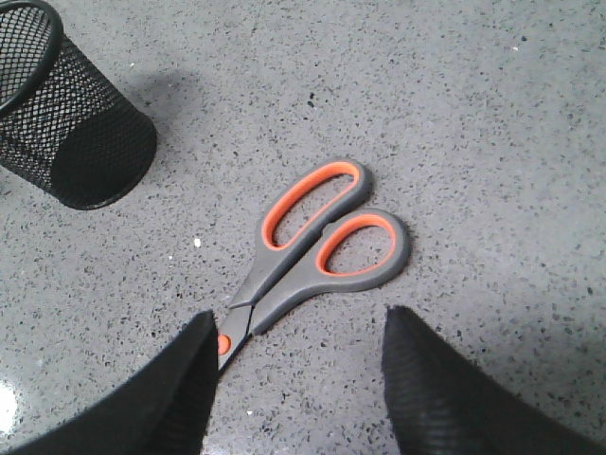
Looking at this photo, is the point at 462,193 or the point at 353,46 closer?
the point at 462,193

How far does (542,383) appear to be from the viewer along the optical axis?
0.640 feet

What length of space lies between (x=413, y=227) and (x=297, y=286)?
68mm

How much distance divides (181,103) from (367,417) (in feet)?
0.78

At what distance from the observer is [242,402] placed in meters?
0.23

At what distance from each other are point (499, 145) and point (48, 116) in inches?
9.37

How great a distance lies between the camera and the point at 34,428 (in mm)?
251

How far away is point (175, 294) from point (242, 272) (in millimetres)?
41

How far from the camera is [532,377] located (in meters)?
0.20

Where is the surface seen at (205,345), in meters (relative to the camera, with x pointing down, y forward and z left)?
(0.027, 0.097, 0.021)

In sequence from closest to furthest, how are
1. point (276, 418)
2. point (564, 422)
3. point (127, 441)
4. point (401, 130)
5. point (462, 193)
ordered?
point (127, 441) < point (564, 422) < point (276, 418) < point (462, 193) < point (401, 130)

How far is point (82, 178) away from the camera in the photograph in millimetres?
285

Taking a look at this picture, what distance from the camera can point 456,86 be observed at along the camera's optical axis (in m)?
0.27

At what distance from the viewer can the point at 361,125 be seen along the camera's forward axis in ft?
0.91

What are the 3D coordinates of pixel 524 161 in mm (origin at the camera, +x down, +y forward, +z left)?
(-29, 239, -111)

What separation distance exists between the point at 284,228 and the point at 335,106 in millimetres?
86

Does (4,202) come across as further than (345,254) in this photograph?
Yes

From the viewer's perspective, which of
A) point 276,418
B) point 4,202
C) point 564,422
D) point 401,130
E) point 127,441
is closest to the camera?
point 127,441

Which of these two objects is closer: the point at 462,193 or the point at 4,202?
the point at 462,193

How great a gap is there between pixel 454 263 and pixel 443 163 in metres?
0.06

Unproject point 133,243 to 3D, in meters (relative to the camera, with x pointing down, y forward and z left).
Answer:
(0.016, 0.286, 0.106)

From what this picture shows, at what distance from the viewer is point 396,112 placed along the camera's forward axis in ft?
0.90

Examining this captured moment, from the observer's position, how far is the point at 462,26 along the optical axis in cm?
28.9
